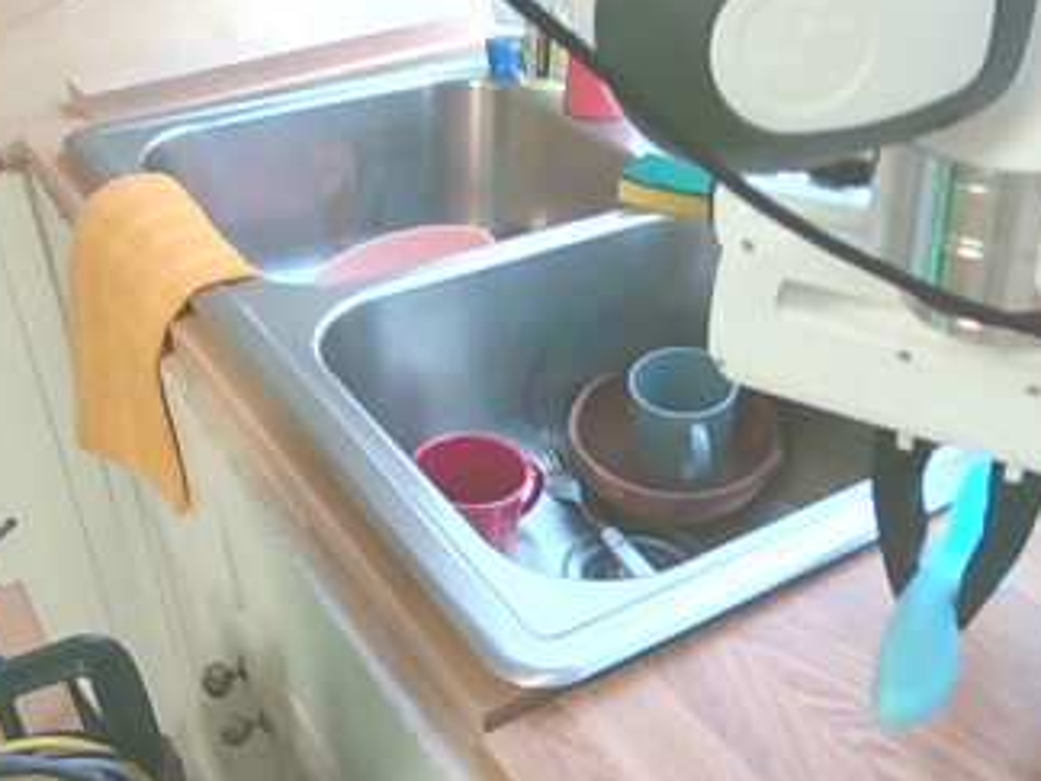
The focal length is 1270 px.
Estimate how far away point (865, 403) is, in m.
0.460
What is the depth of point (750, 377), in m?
0.484
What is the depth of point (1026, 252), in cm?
36.6
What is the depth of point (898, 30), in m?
0.302
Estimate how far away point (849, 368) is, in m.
0.455
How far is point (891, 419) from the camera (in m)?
0.458
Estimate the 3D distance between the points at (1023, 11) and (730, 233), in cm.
15.4
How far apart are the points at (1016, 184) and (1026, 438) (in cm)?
10.8
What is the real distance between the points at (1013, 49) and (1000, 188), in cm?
5.0
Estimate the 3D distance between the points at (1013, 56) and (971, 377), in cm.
13.7
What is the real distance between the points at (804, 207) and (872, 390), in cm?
7.0
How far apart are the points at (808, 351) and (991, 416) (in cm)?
6.8
